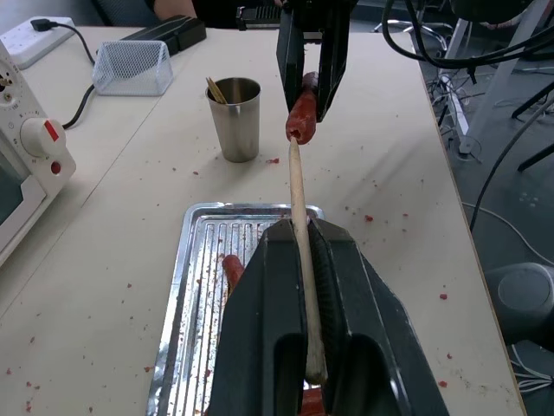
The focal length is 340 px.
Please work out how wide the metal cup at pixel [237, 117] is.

Probably around 5.0 cm.

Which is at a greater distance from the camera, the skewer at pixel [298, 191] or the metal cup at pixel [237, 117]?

The farther one is the metal cup.

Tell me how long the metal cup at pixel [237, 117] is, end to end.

around 9.4 cm

